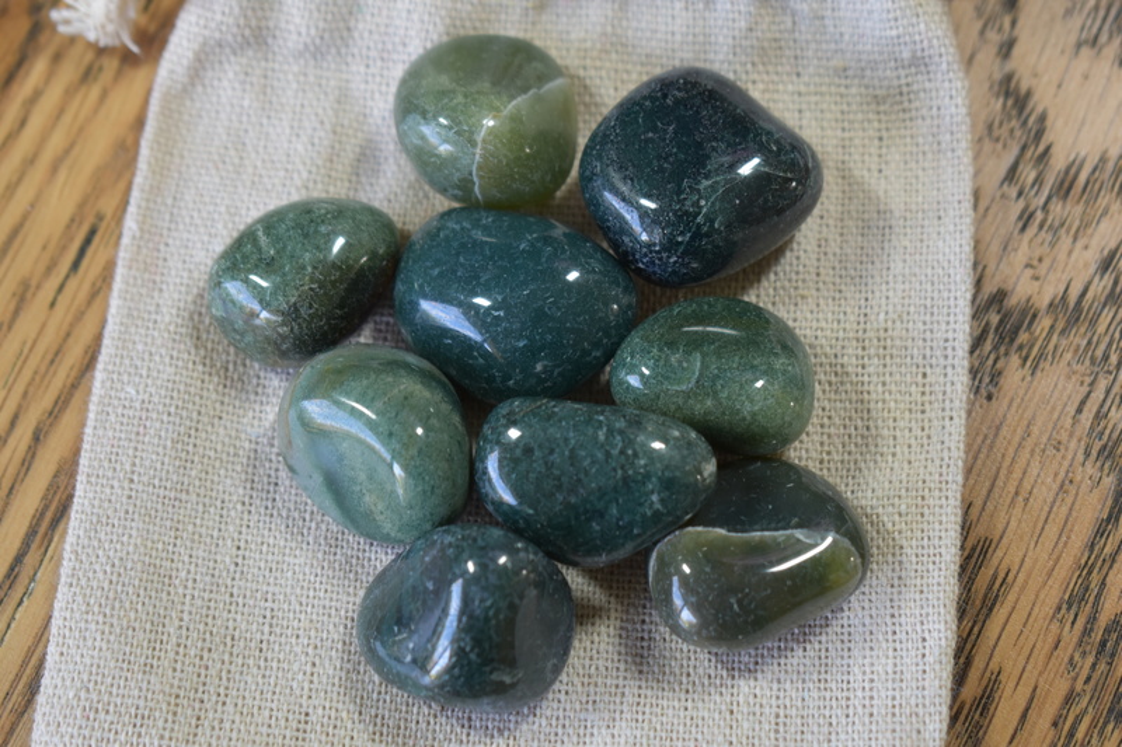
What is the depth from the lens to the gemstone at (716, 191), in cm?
30.6
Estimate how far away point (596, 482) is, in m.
0.285
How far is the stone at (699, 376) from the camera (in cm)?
30.0
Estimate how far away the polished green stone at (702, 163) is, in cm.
30.6
